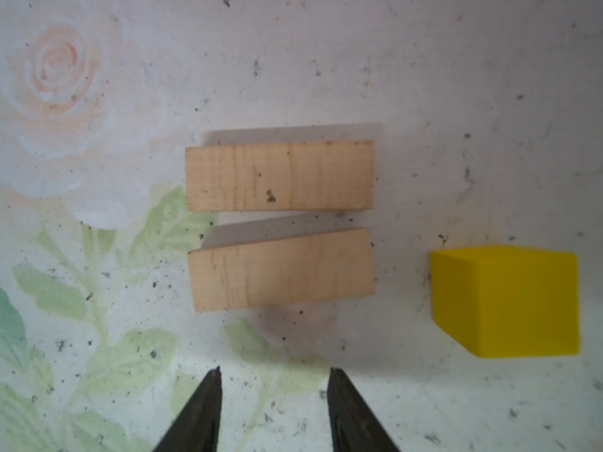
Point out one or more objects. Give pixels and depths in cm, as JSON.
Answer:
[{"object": "yellow cube", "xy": [507, 301], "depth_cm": 8.6}]

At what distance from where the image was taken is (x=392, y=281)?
0.115 metres

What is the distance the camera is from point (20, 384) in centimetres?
11.8

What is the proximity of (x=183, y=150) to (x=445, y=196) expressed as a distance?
0.117 m

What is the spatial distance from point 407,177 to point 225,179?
0.251 feet

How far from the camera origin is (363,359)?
0.116 m

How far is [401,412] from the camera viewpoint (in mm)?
117

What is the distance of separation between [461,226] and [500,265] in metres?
0.031

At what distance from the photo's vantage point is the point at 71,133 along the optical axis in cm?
11.5

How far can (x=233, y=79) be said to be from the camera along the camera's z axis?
114 millimetres

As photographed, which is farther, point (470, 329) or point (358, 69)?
point (358, 69)

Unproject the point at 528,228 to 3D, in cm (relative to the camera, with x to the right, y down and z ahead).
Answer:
(9.2, 0.1, 11.5)

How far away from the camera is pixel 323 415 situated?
0.385 feet

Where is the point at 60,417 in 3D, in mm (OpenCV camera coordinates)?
(-131, 97, 119)

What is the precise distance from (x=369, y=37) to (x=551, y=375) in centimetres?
15.4

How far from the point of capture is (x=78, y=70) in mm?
114

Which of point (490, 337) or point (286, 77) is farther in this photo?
point (286, 77)
